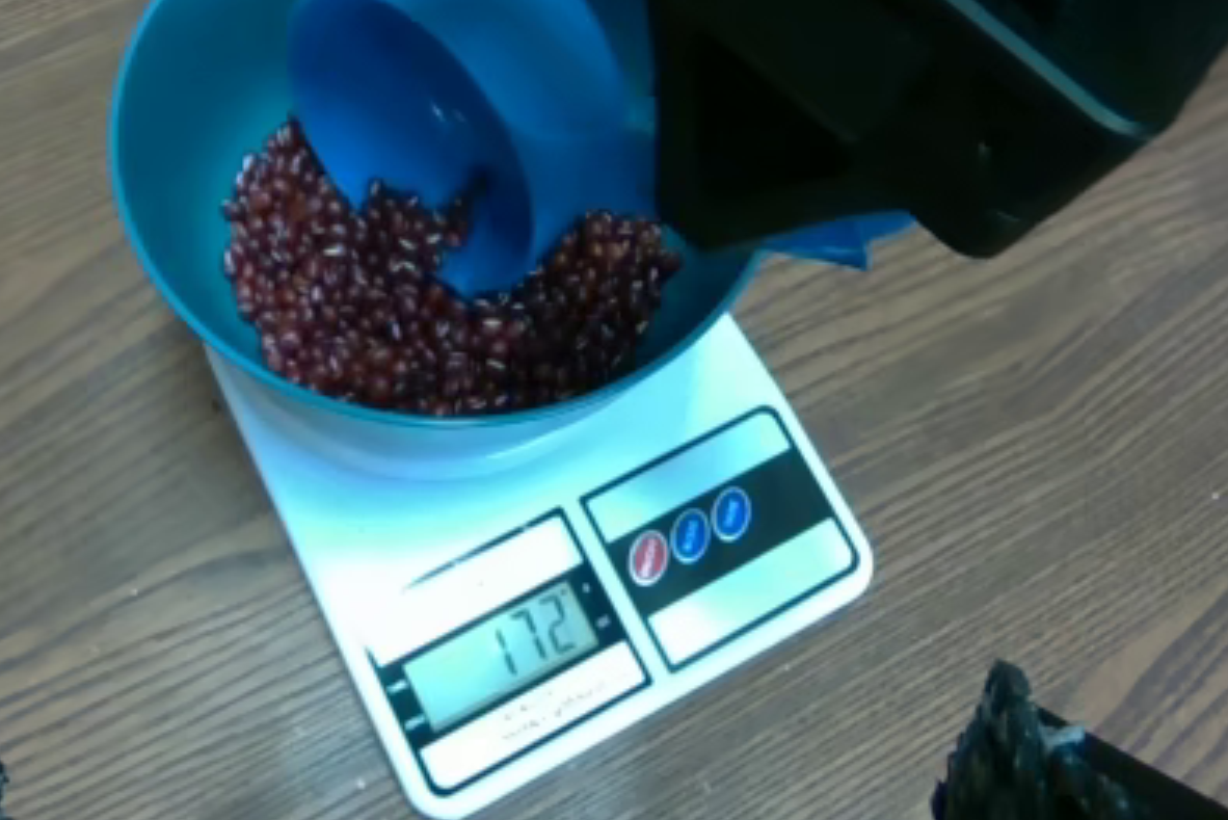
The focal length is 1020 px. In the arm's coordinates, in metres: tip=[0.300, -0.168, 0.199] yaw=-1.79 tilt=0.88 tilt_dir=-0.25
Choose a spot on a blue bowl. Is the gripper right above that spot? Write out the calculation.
Blue bowl: at (207, 91)
Spot straight below the gripper: (453, 805)
Error right in the picture ≈ -0.073 m
Error up in the picture ≈ 0.182 m
Picture right, in the arm's axes = (cos(yaw), sin(yaw)) = (cos(-1.79), sin(-1.79)) = (-0.217, -0.976)
Picture up, in the arm's axes = (-sin(yaw), cos(yaw)) = (0.976, -0.217)
Move = error right × picture right + error up × picture up = -0.073 × (-0.217, -0.976) + 0.182 × (0.976, -0.217) = (0.193, 0.032) m
New position = tip + move = (0.300, -0.168) + (0.193, 0.032) = (0.493, -0.136) m
Length of the move = √(0.193² + 0.032²) = 0.196 m
Lined up (within 0.02 m)? 0.196 ≥ 0.02, so no
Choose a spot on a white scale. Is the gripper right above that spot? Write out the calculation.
White scale: at (543, 590)
Spot straight below the gripper: (453, 805)
Error right in the picture ≈ 0.024 m
Error up in the picture ≈ 0.057 m
Picture right, in the arm's axes = (cos(yaw), sin(yaw)) = (cos(-1.79), sin(-1.79)) = (-0.217, -0.976)
Picture up, in the arm's axes = (-sin(yaw), cos(yaw)) = (0.976, -0.217)
Move = error right × picture right + error up × picture up = 0.024 × (-0.217, -0.976) + 0.057 × (0.976, -0.217) = (0.050, -0.036) m
New position = tip + move = (0.300, -0.168) + (0.050, -0.036) = (0.350, -0.204) m
Length of the move = √(0.050² + (-0.036)²) = 0.062 m
Lined up (within 0.02 m)? 0.062 ≥ 0.02, so no
